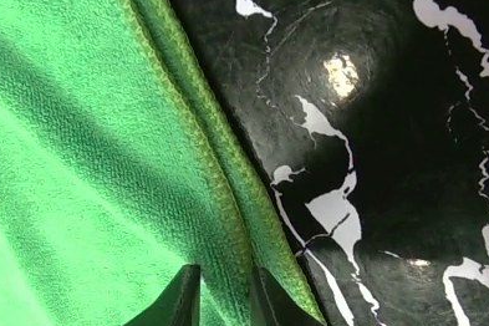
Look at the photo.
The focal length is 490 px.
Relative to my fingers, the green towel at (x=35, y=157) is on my left.
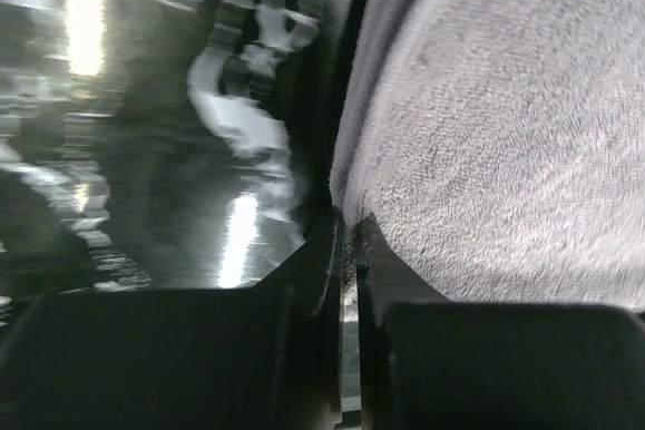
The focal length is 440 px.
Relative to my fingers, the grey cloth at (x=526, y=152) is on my right.
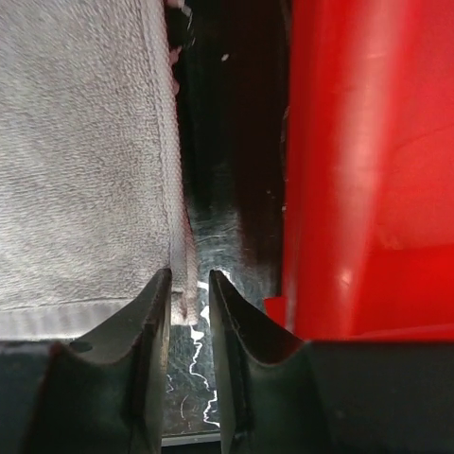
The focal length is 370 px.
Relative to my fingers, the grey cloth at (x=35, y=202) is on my left.
